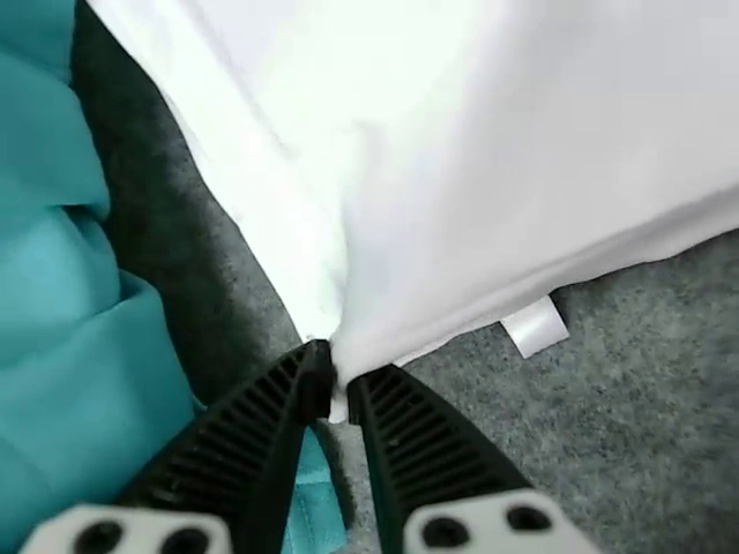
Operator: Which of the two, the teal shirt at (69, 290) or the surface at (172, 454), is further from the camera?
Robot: The teal shirt at (69, 290)
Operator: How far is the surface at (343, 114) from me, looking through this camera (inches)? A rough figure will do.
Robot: ~6 inches
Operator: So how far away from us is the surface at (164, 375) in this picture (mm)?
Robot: ~143 millimeters
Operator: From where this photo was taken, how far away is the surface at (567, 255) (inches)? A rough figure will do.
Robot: ~5 inches
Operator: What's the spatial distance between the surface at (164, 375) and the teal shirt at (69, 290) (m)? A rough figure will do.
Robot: ~0.03 meters
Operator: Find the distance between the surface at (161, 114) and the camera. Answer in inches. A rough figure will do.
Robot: ~6 inches
